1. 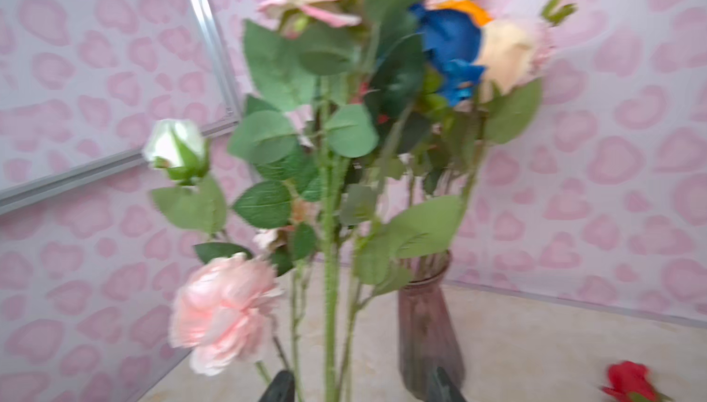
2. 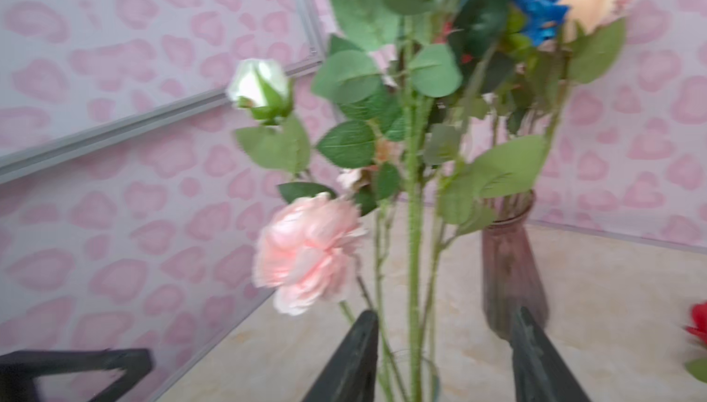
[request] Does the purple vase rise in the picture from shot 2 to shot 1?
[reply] No
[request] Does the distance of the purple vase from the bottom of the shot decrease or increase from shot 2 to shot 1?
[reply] Decrease
